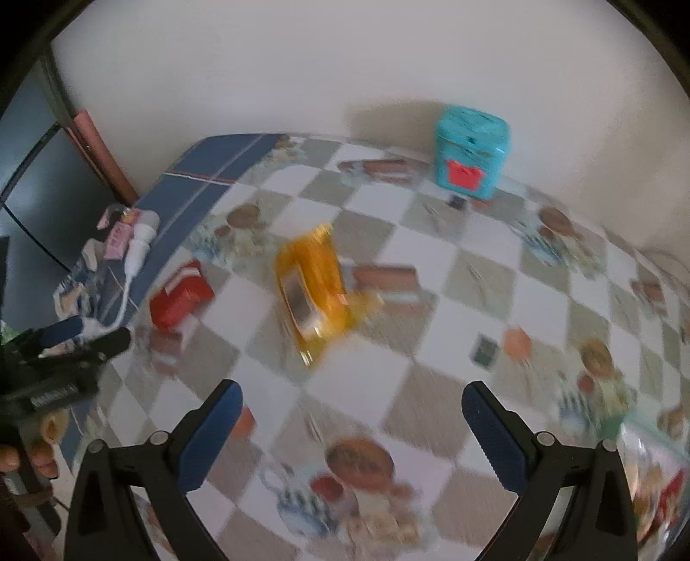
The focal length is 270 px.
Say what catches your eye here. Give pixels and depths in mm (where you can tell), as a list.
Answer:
- orange packet (312, 286): 186 mm
- snack tray (660, 483)
- desk (431, 259): 240 mm

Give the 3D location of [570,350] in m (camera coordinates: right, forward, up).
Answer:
(0.204, 0.180, -0.043)

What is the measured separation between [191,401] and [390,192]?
30.6 cm

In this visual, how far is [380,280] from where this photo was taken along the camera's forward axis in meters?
0.236

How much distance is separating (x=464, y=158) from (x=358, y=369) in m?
0.231

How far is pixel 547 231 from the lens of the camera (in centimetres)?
24.0

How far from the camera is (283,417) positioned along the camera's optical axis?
192 mm

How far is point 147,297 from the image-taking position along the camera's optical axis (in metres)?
0.267

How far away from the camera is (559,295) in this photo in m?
0.205

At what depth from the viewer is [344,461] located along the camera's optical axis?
0.565 ft

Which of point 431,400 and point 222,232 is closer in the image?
point 431,400

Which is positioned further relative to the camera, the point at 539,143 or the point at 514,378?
the point at 539,143

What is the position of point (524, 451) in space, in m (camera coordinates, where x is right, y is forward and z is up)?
(0.051, 0.057, -0.043)

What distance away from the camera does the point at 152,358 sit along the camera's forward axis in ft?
0.749

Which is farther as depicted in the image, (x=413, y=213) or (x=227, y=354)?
(x=413, y=213)

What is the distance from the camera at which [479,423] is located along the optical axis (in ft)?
0.282

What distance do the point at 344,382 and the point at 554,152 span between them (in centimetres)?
35.6

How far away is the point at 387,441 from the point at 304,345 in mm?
97
